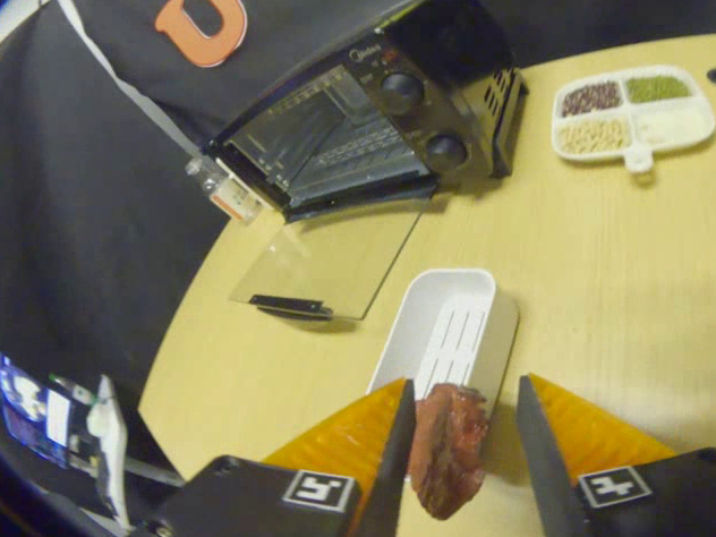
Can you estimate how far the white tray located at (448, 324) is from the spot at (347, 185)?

roughly 25.9 cm

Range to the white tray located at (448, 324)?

I'd say 24.8 cm.

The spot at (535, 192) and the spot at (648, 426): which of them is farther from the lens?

The farther one is the spot at (535, 192).

